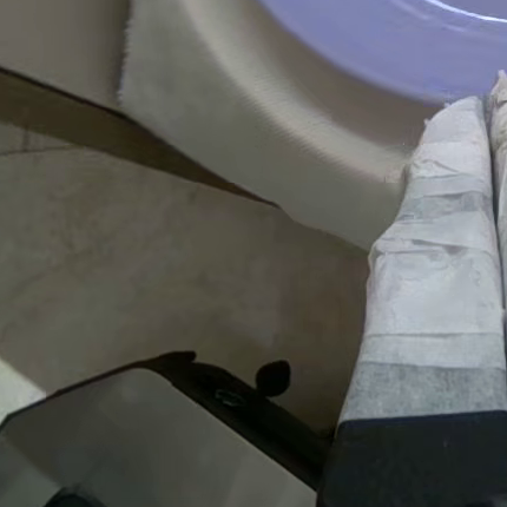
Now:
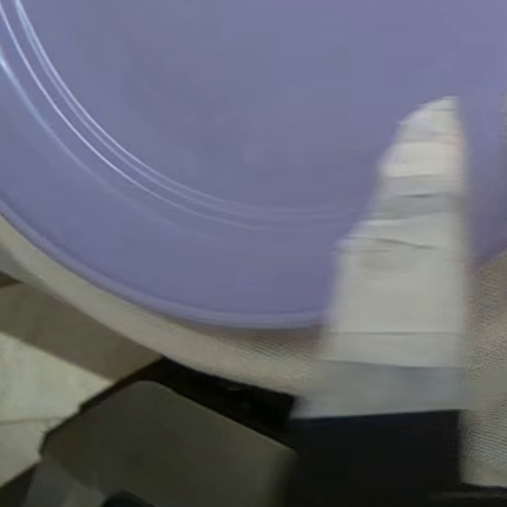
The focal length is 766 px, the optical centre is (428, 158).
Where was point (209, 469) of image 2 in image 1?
[183, 478]
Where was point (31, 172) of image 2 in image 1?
out of view
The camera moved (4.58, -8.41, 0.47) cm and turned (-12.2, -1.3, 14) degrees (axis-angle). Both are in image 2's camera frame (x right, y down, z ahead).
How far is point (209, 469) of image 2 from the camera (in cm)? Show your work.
Same point in image 1: (183, 478)
Lens distortion: small
Corrected for the turn = (183, 478) rotated by (12.2, 1.3, -14) degrees = (277, 343)
Disparity in y = 343 - 469 = -126 px
Pixels from centre = 343 - 158 = 185 px
Depth = (focal length · move down - pixels from centre · move ahead) / disparity = (766 · (-8.41) - 185 · 0.47) / (-126) = (-6442.06 - 86.95) / (-126) = -6529.01 / (-126) = 51.8 cm
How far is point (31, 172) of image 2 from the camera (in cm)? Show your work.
Same point in image 1: out of view, so can't triangulate
Estimated depth ≈ 18.9 cm
